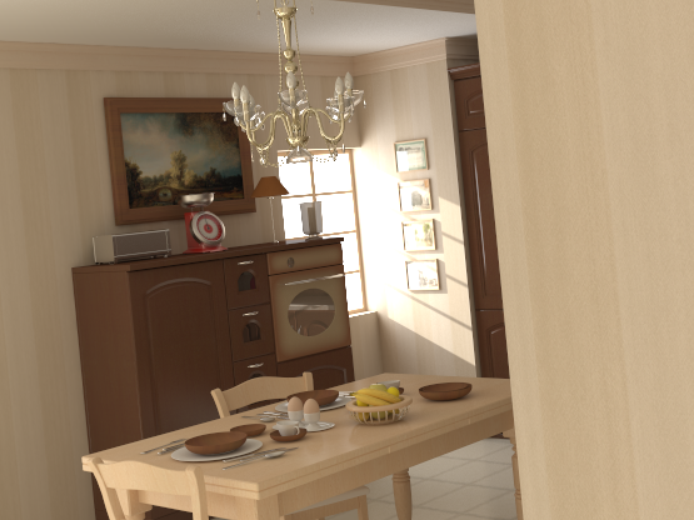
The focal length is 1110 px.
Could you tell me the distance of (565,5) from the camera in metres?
1.56

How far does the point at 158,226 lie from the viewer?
20.2 feet

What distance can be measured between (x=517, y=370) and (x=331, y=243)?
475 cm

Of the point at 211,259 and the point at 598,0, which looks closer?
the point at 598,0

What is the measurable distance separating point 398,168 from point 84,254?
2236mm

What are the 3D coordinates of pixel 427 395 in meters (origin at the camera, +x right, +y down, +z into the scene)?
(0.30, 0.50, 4.17)

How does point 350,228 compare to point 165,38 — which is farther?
point 350,228

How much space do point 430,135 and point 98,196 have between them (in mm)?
2174

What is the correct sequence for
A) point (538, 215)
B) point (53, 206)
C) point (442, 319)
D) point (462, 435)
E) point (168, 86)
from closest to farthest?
point (538, 215) → point (462, 435) → point (53, 206) → point (168, 86) → point (442, 319)

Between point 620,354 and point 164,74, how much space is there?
197 inches

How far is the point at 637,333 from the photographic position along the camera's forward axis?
1543 mm

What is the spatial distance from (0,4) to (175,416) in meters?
2.19

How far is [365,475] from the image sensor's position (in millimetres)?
3733

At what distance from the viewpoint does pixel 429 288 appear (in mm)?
7091

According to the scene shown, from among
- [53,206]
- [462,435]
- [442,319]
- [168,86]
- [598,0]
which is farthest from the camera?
[442,319]

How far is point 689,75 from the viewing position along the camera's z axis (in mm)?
1445

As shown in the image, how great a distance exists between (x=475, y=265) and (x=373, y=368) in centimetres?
106

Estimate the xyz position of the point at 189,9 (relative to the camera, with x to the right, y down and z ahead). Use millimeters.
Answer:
(-722, -1149, 5051)

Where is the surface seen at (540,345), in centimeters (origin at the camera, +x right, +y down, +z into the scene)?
(29, 13, 166)

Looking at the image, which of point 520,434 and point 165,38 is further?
point 165,38

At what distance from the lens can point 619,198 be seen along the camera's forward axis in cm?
154

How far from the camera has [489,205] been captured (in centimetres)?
675

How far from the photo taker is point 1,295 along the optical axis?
5480 millimetres
